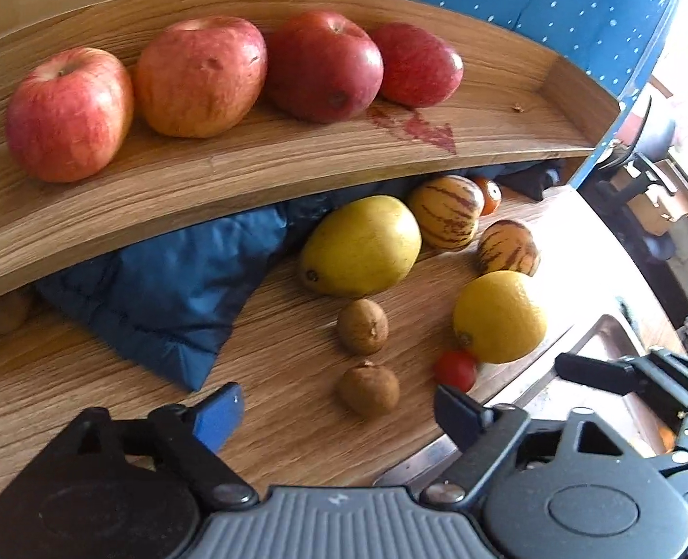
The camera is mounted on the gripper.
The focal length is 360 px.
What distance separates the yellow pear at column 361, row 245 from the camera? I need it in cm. Estimated at 17.8 cm.
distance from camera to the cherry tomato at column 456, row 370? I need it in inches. It's roughly 7.4 in from the lens.
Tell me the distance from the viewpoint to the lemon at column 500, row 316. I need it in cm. Roughly 18.2 cm.
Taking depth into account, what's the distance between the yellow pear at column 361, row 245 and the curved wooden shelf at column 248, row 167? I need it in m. About 0.066 m apart.
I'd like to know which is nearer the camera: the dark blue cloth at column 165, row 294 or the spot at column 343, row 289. The dark blue cloth at column 165, row 294, by the look of it.
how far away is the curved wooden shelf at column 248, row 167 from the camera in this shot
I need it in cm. The curved wooden shelf at column 248, row 167 sits about 15.7 cm away.
